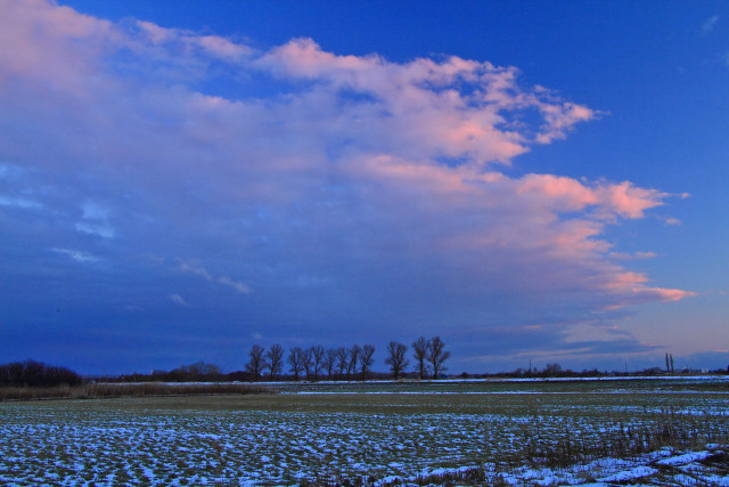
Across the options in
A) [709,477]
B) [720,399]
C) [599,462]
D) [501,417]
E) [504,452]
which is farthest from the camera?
[720,399]

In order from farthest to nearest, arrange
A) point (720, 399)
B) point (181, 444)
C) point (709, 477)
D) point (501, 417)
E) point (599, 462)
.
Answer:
point (720, 399) → point (501, 417) → point (181, 444) → point (599, 462) → point (709, 477)

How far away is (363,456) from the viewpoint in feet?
59.5

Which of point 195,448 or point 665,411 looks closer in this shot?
point 195,448

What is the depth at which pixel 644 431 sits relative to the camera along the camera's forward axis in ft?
72.0

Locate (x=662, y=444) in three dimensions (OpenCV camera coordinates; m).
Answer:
(10.08, 6.79, 17.62)

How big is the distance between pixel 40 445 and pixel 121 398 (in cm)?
5692

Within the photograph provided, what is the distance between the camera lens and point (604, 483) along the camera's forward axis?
466 inches

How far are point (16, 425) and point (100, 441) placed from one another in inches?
503

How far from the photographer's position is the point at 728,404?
37938 mm

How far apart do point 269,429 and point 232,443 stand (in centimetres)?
560

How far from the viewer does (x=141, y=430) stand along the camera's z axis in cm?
2698

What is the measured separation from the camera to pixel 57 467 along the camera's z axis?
1655 cm

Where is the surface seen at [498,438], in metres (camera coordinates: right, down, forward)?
(5.64, 8.21, 21.95)

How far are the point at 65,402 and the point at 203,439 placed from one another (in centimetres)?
5296

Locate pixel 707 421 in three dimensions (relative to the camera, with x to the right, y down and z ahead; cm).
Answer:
(1555, 805, 2358)

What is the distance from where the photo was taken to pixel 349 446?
20.5 meters

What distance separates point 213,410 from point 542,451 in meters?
33.6

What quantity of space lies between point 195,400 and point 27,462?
158 ft

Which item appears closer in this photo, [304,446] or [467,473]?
[467,473]

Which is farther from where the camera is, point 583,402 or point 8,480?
point 583,402

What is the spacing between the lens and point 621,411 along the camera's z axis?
34.0 metres

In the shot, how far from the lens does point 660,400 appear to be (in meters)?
44.0
